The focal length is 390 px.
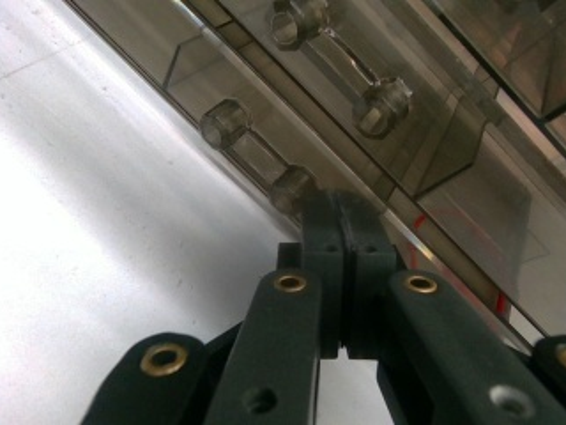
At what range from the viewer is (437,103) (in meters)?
0.08

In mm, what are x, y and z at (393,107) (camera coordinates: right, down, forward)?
(24, -23, 81)

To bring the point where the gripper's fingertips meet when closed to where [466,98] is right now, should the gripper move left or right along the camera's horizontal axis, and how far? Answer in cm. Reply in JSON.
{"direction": "right", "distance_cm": 2.2}

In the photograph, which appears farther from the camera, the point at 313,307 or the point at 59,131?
the point at 59,131

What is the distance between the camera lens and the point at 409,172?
92 millimetres

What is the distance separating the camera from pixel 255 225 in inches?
4.61

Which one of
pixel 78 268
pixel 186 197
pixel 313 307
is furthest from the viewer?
pixel 186 197

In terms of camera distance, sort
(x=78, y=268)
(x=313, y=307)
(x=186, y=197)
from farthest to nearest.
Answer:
1. (x=186, y=197)
2. (x=78, y=268)
3. (x=313, y=307)

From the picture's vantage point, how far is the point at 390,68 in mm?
79

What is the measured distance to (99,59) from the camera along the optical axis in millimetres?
115

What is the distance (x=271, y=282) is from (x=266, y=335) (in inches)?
0.55

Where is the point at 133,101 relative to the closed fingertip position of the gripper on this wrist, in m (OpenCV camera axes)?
(-0.058, -0.039, 0.003)

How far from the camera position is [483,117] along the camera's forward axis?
0.08 meters

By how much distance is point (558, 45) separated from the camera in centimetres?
6.2

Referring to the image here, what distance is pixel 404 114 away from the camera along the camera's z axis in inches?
3.26

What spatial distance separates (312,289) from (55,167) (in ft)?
0.24

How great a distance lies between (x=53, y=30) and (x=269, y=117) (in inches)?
2.67

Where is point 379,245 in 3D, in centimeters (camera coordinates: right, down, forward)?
(1.9, 0.7, 7.6)

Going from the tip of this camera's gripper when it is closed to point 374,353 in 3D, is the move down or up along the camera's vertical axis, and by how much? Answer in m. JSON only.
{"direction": "down", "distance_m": 0.022}

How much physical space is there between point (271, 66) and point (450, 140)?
45 mm

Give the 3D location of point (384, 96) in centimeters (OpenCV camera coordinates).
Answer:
(2.2, -2.5, 8.1)

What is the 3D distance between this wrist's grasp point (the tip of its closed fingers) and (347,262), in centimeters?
3.6

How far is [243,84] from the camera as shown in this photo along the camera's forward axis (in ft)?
0.33

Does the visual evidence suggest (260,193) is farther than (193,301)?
Yes

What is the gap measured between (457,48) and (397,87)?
0.01 m

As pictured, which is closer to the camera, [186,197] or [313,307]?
[313,307]
